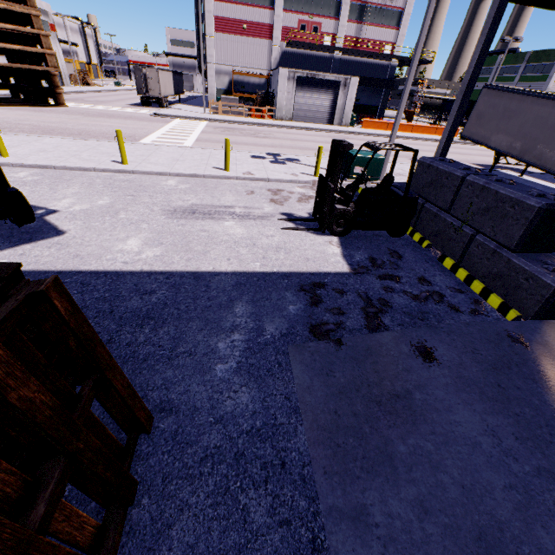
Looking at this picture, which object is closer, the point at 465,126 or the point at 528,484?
the point at 528,484

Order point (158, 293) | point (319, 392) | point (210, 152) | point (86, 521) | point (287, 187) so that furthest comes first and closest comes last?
1. point (210, 152)
2. point (287, 187)
3. point (158, 293)
4. point (319, 392)
5. point (86, 521)

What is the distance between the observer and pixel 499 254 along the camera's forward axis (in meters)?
5.58

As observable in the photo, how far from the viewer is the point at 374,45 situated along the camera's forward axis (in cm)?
3588

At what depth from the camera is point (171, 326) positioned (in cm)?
416

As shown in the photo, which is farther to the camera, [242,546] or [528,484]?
[528,484]

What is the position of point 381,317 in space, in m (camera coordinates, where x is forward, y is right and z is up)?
(4.78, 1.80, -0.69)

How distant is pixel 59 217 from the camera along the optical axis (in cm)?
681

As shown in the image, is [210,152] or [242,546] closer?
[242,546]

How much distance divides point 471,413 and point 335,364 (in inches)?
61.7

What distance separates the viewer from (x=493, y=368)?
11.7 feet

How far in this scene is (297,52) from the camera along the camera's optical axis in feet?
116

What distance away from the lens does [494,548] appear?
2225mm

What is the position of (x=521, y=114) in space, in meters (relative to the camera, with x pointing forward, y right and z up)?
(14.08, 12.38, 8.29)

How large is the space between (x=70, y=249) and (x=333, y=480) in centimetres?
616

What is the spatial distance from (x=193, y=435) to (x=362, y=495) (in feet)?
5.70

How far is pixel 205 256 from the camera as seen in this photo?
593cm

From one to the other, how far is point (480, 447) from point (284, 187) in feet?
31.3

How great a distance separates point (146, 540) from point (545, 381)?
463cm

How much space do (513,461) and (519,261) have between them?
13.0ft

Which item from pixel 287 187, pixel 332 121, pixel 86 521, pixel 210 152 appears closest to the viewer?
pixel 86 521

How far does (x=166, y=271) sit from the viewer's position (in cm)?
531

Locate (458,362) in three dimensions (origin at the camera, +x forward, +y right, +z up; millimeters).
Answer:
(3658, 2384, -1115)
